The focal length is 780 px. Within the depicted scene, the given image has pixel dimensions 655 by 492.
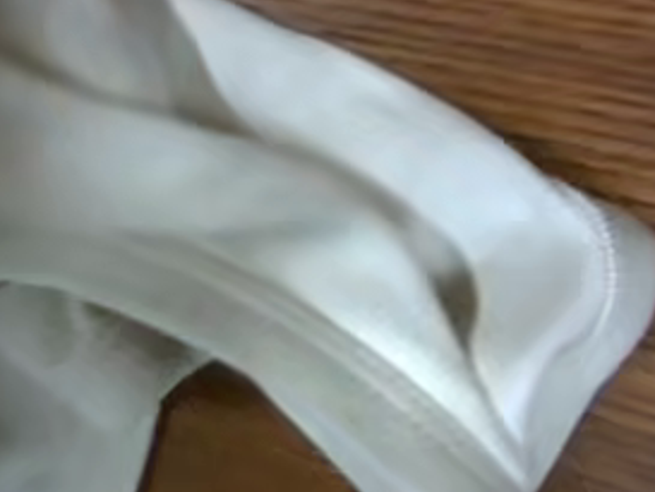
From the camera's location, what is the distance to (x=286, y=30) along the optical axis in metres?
0.134

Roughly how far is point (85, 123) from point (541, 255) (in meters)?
0.081

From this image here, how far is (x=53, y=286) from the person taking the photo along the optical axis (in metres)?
0.146

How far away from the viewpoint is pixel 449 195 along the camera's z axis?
0.131 meters

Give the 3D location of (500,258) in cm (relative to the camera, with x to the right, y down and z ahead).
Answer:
(2.7, 0.2, 13.1)

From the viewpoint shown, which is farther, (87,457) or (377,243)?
(87,457)

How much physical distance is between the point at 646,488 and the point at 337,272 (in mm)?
62

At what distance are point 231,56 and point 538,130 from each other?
2.03 inches

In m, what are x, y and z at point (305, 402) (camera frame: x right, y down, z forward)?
(-0.004, 0.028, 0.140)

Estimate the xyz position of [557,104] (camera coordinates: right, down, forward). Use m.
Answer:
(0.035, -0.022, 0.129)

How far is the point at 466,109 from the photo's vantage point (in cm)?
13.2

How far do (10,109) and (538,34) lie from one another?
0.093 metres

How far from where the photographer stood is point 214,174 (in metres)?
0.135

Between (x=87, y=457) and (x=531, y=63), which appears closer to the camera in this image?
(x=531, y=63)

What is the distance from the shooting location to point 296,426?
0.493 ft

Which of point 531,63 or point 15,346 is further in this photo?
point 15,346

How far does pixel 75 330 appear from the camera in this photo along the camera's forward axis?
14.9 centimetres

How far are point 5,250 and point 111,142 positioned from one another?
33 millimetres

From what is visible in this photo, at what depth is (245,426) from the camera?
15.3 cm

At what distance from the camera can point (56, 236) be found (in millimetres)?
144

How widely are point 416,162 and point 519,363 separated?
0.120 feet
